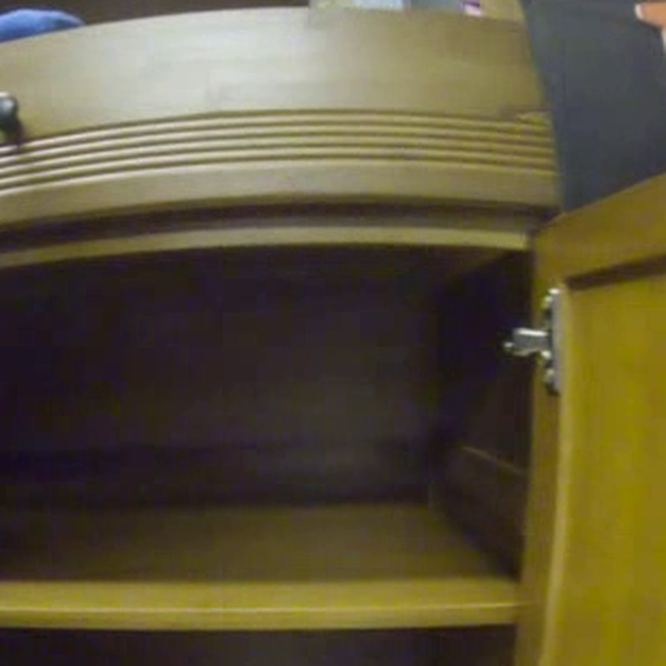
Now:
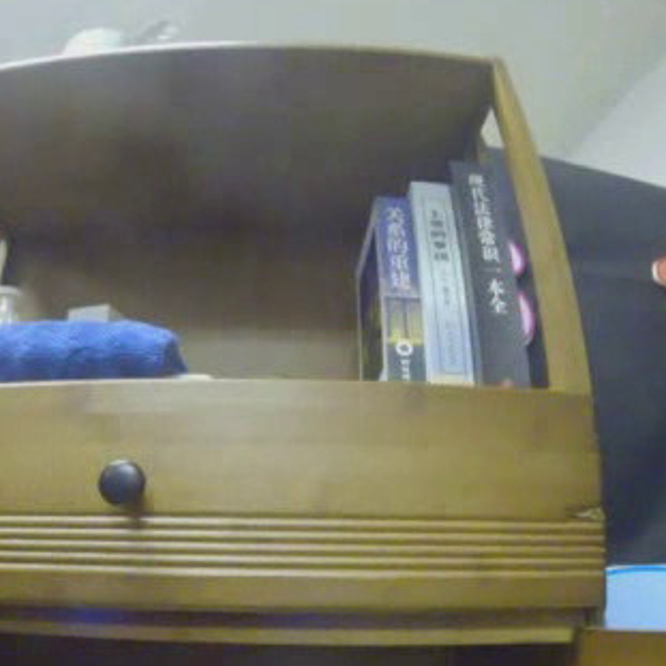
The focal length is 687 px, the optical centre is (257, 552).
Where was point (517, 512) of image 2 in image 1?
[442, 108]
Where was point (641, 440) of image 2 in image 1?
[630, 148]
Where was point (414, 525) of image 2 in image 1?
[320, 120]
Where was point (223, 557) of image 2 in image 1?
[108, 167]
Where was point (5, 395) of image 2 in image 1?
out of view
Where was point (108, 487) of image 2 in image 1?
out of view
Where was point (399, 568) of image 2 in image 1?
[305, 160]
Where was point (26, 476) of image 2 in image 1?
out of view
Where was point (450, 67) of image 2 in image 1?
out of view
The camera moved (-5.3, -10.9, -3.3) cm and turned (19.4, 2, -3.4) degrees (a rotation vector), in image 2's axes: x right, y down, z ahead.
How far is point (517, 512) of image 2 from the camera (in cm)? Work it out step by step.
Same point in image 1: (442, 108)
Lens distortion: too large to triangulate
Depth by eye ~ 35.0 cm
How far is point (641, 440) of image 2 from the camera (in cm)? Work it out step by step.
Same point in image 1: (630, 148)
Lens distortion: too large to triangulate
Depth by eye ~ 77.4 cm
